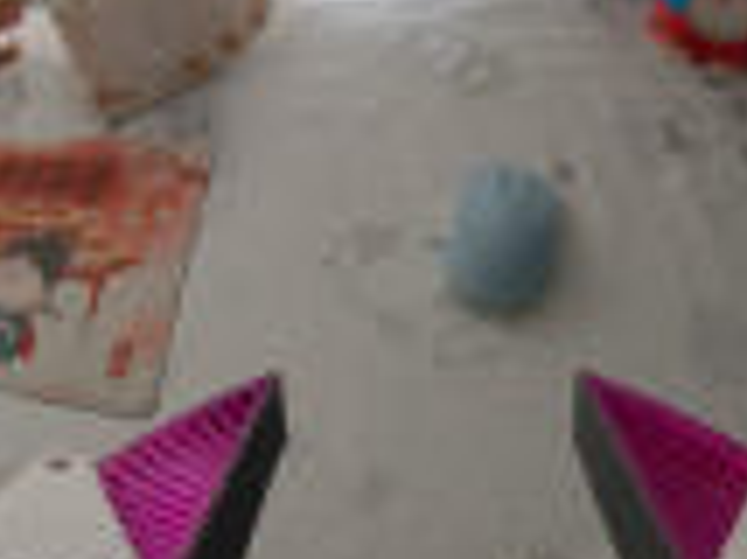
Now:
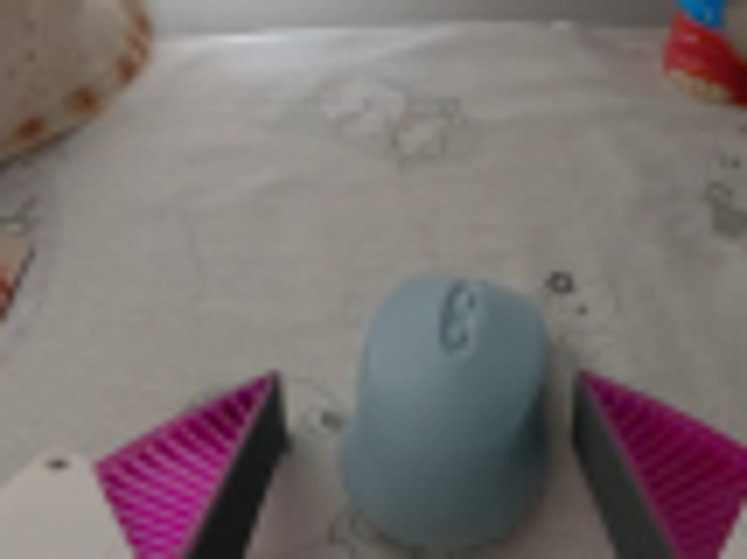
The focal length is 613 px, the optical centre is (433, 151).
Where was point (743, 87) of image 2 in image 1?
[700, 52]
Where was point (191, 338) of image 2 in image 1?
[345, 199]
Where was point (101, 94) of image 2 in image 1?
[240, 38]
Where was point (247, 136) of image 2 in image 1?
[360, 72]
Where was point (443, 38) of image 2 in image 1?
[489, 3]
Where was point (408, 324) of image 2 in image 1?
[483, 185]
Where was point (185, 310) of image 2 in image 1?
[338, 183]
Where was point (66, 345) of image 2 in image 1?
[260, 208]
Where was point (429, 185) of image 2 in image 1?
[484, 109]
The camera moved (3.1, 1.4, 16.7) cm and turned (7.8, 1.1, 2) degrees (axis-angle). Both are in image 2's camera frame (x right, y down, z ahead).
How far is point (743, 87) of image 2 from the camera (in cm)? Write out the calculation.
In image 1: (700, 52)
Lens distortion: too large to triangulate
Depth by eye: about 34.5 cm
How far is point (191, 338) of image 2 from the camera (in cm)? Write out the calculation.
In image 1: (345, 199)
Lens distortion: too large to triangulate
Depth by eye: about 21.6 cm
